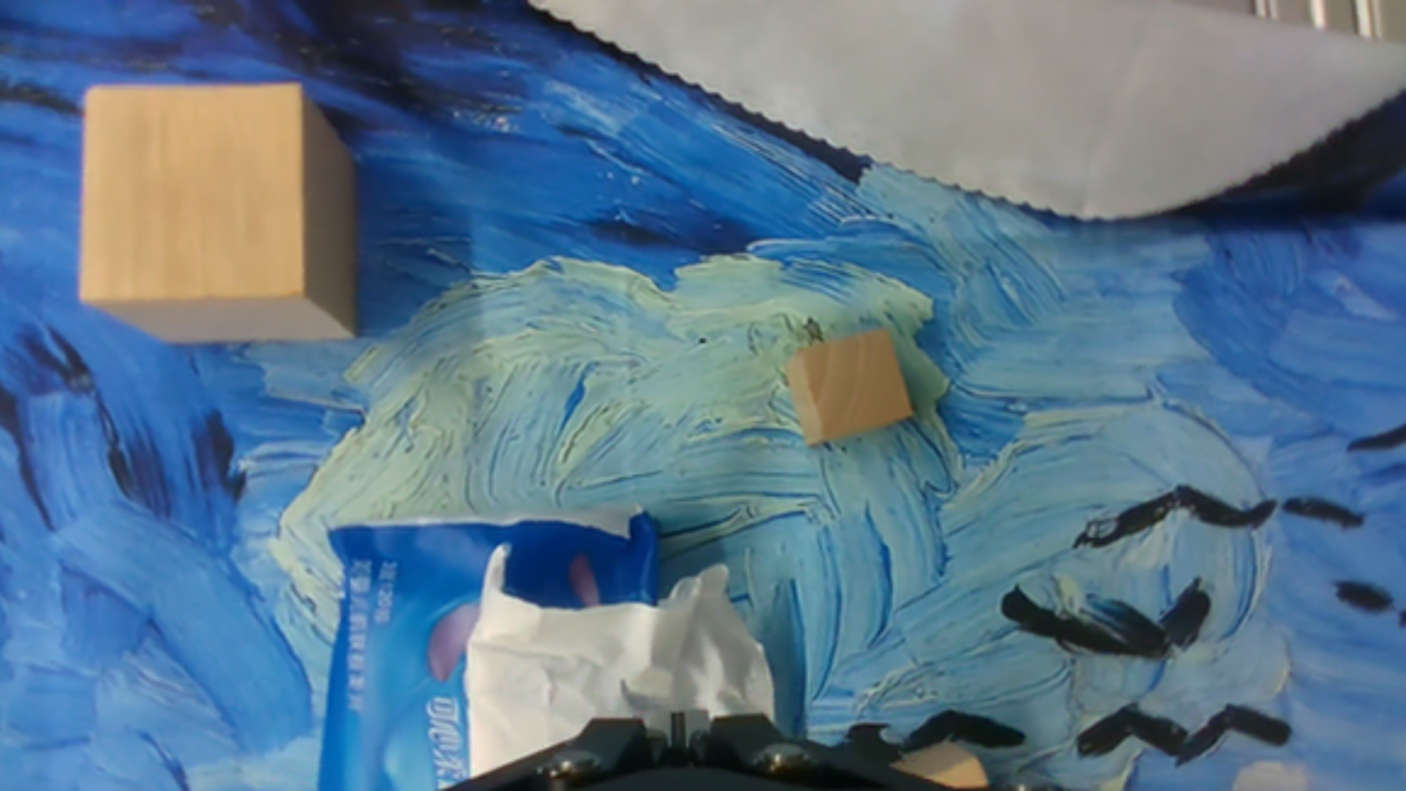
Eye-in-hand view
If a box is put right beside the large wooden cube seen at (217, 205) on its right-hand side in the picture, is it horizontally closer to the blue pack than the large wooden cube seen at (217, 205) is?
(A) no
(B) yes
(B)
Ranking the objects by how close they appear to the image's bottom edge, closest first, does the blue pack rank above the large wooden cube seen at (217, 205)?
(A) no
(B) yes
(B)
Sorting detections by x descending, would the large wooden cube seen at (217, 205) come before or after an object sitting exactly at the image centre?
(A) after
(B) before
(A)
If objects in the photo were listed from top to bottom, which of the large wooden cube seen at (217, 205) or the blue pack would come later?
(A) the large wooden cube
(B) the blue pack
(B)
